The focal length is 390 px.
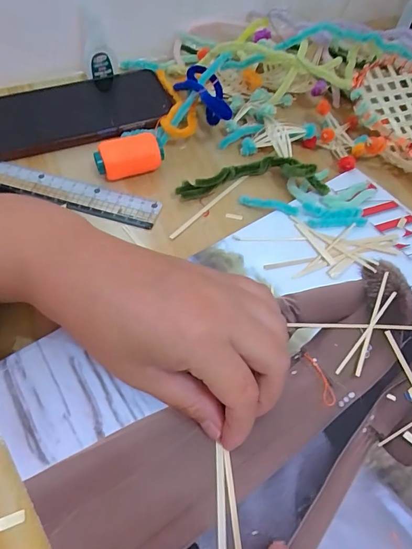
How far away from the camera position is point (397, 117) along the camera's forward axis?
357 mm

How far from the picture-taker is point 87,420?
0.221m

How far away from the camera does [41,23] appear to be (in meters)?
0.380

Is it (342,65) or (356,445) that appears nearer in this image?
(356,445)

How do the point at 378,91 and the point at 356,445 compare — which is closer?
the point at 356,445

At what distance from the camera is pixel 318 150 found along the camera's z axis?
35.7 cm

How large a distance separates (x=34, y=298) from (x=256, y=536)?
168 millimetres

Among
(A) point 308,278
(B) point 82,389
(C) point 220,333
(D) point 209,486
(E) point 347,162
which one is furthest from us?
(E) point 347,162

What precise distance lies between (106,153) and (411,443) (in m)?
0.291

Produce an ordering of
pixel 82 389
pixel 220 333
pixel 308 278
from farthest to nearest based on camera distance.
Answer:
pixel 308 278 > pixel 82 389 > pixel 220 333

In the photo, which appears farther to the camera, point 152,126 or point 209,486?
point 152,126

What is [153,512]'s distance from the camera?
20.0 cm

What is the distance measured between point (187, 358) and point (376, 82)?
1.126 ft

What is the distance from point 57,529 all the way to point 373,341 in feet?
0.690

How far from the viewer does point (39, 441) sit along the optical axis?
212 mm

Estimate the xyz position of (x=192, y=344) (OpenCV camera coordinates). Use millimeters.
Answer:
(-6, 32, 178)

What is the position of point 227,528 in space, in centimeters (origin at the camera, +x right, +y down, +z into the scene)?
(1.1, 13.0, 19.8)

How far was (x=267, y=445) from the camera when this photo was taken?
220 mm

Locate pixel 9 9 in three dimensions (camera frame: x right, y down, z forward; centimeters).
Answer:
(-18.9, -25.5, 37.2)

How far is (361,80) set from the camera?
0.362 metres

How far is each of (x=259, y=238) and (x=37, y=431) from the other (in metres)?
0.193

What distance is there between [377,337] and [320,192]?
4.91 inches

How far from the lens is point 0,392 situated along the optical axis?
223 mm
